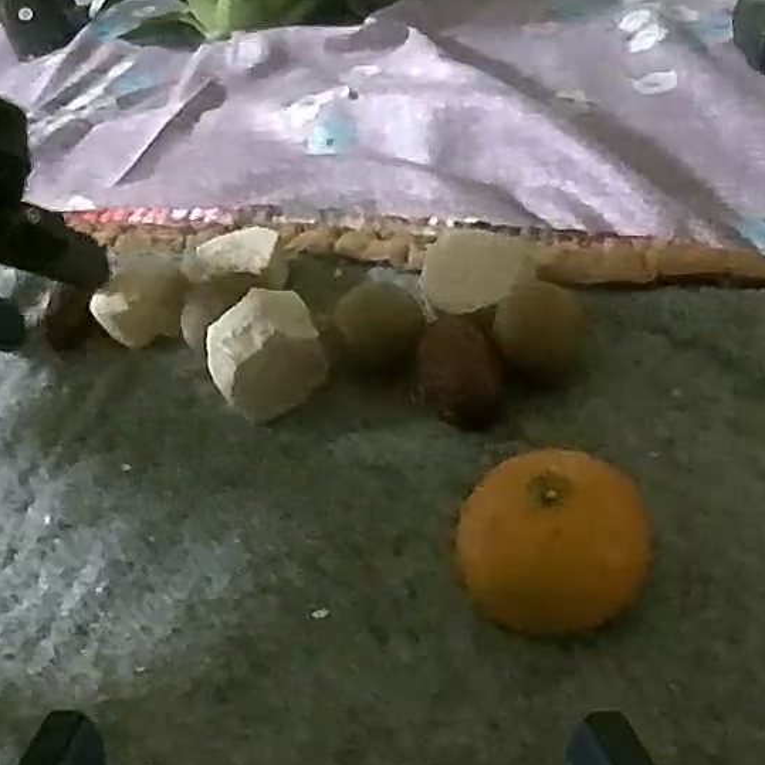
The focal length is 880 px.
To fit around the small orange fruit, the fingers should spread 33 mm.
